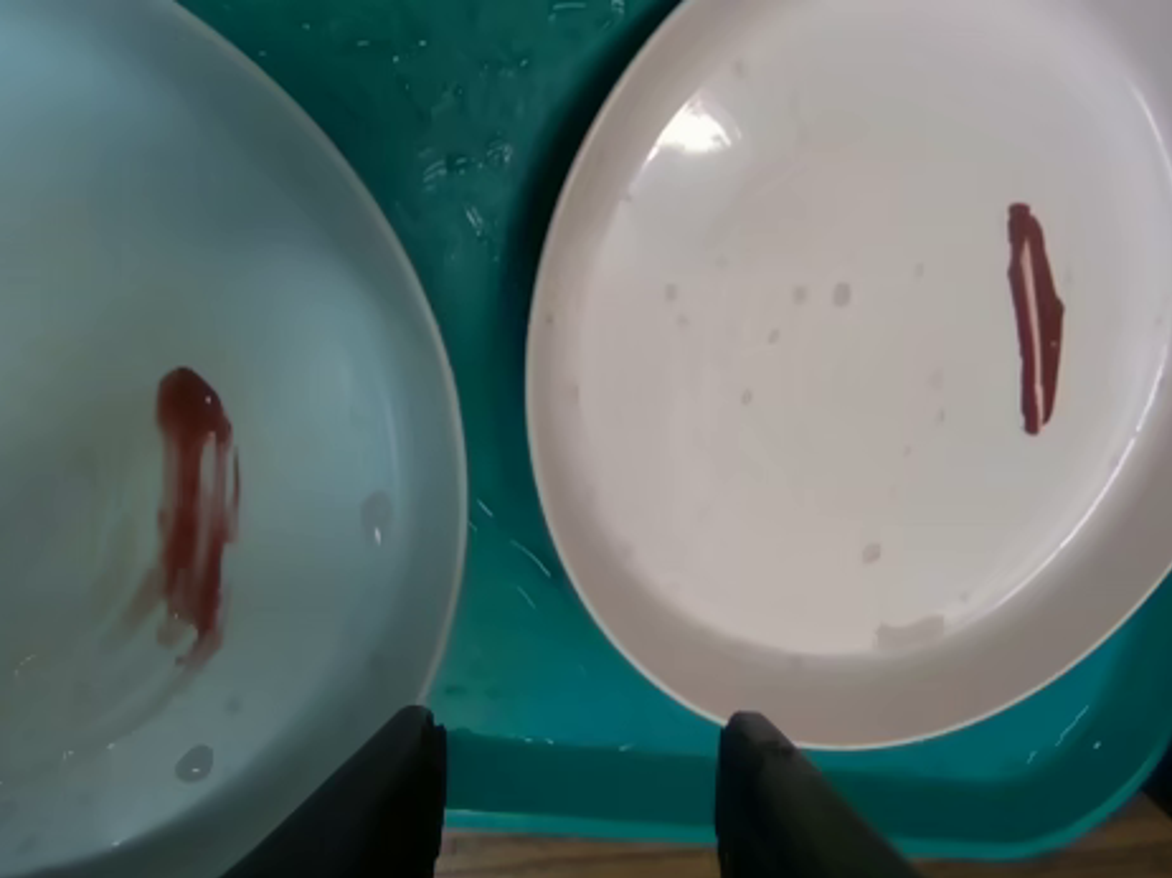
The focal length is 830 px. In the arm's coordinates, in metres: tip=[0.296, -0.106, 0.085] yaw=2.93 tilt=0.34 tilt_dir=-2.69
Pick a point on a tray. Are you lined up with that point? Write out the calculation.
Tray: at (452, 87)
Going straight down, the gripper lands at: (480, 546)
Error right in the picture ≈ -0.001 m
Error up in the picture ≈ 0.086 m
Picture right, in the arm's axes = (cos(yaw), sin(yaw)) = (cos(2.93), sin(2.93)) = (-0.978, 0.210)
Picture up, in the arm's axes = (-sin(yaw), cos(yaw)) = (-0.210, -0.978)
Move = error right × picture right + error up × picture up = -0.001 × (-0.978, 0.210) + 0.086 × (-0.210, -0.978) = (-0.017, -0.084) m
Target = tip + move = (0.296, -0.106) + (-0.017, -0.084) = (0.279, -0.190) m
Length of the move = √((-0.017)² + (-0.084)²) = 0.086 m
Lined up (within 0.02 m)? 0.086 ≥ 0.02, so no
